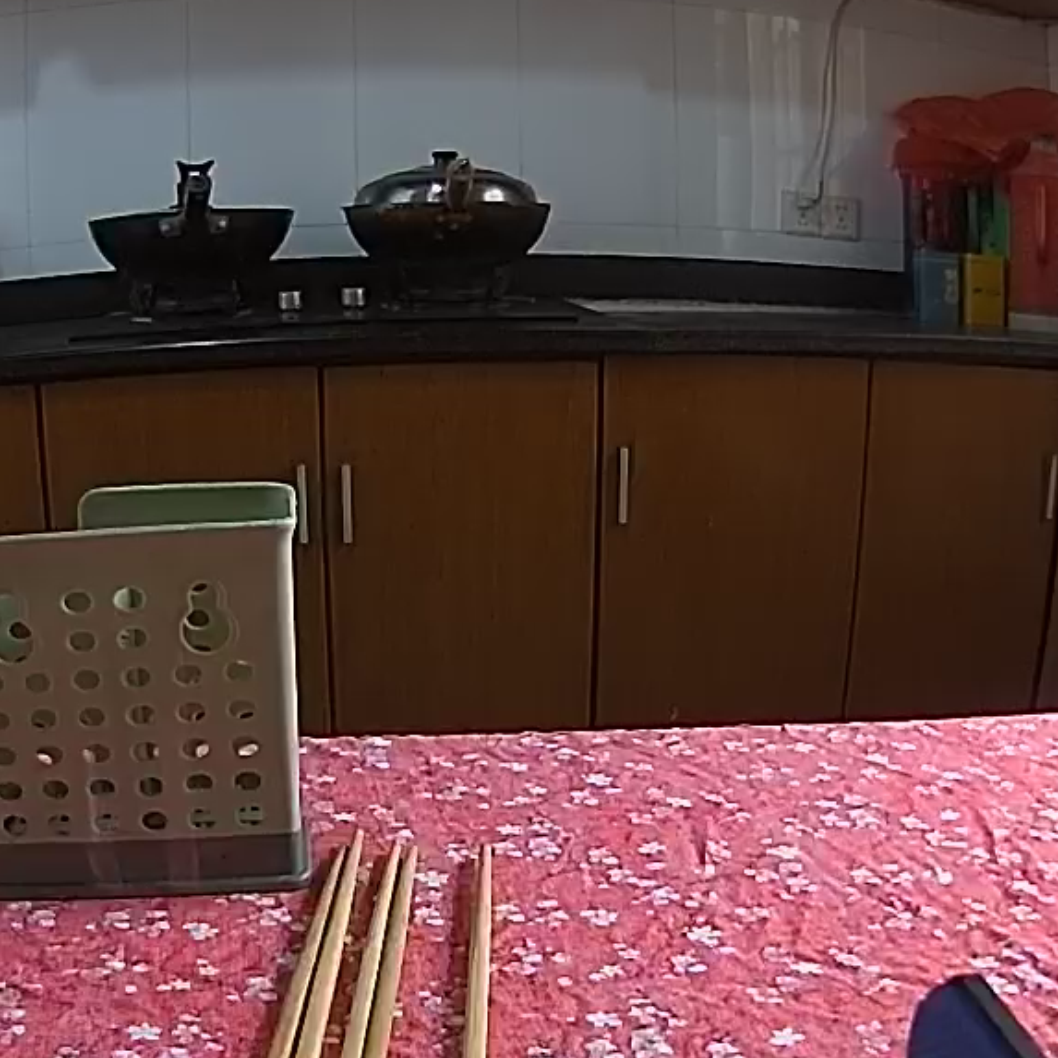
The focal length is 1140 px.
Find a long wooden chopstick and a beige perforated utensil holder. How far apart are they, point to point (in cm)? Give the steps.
Long wooden chopstick: pixel (279, 1040), depth ≈ 33.4 cm
Beige perforated utensil holder: pixel (117, 658), depth ≈ 38.8 cm
Gap across the image ≈ 13.3 cm
Depth gap = 38.8 - 33.4 = 5.4 cm
Straight-line distance = √(gap across the image² + depth gap²) = √(13.3² + 5.4²) = 14.4 cm
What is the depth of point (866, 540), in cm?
164.8
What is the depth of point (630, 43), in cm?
187.8
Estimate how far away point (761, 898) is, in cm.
42.2
